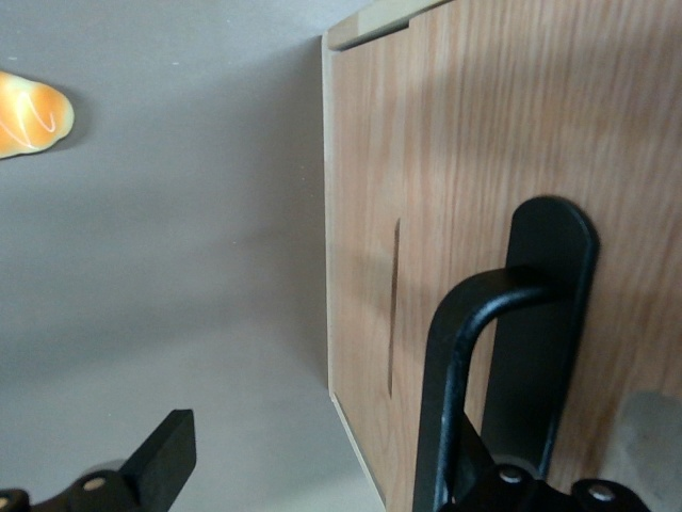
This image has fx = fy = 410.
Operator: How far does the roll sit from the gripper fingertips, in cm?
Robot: I estimate 25.0 centimetres.
